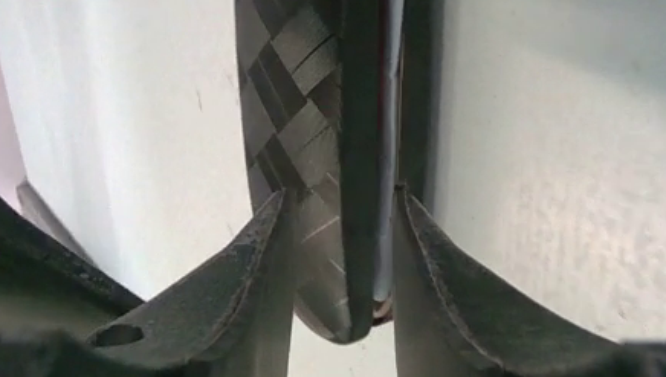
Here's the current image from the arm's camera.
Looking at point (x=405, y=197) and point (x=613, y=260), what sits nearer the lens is point (x=405, y=197).
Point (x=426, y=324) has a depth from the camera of 9 cm.
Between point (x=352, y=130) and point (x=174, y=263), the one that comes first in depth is point (x=352, y=130).
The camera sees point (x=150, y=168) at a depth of 42 cm.
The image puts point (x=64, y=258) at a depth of 13 cm.
